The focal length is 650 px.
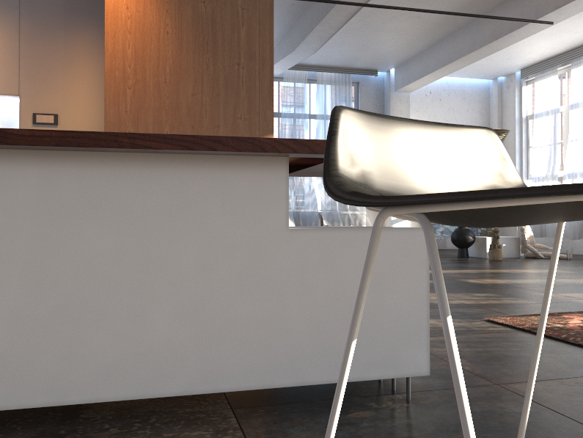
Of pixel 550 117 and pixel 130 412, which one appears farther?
pixel 550 117

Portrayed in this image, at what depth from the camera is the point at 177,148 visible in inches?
82.0

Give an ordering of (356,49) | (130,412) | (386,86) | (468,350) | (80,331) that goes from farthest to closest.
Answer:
(386,86) → (356,49) → (468,350) → (130,412) → (80,331)

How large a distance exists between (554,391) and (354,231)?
3.50 feet

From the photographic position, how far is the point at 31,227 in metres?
2.10

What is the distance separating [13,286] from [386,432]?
49.7 inches

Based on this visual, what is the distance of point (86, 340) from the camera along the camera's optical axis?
214cm

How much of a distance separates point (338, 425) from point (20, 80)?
3536mm

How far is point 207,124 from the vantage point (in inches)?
170

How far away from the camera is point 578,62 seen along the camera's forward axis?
12.0 meters

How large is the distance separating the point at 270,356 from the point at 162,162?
2.48 feet

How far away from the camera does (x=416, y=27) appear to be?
1090 centimetres

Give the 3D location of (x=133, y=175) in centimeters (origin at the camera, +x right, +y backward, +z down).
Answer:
(-51, -217, -14)

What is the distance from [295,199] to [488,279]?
6730mm

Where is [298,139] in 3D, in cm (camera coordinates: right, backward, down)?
(2, -217, -26)

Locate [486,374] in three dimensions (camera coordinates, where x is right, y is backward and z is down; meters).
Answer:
(0.87, -2.84, 0.69)

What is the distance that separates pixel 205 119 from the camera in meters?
4.31

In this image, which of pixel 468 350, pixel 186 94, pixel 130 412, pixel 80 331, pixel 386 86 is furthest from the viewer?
pixel 386 86

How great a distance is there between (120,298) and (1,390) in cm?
44

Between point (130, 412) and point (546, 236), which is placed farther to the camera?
point (546, 236)

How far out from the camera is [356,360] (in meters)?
2.34

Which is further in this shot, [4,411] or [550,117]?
[550,117]

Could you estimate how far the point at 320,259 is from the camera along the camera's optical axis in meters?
2.31
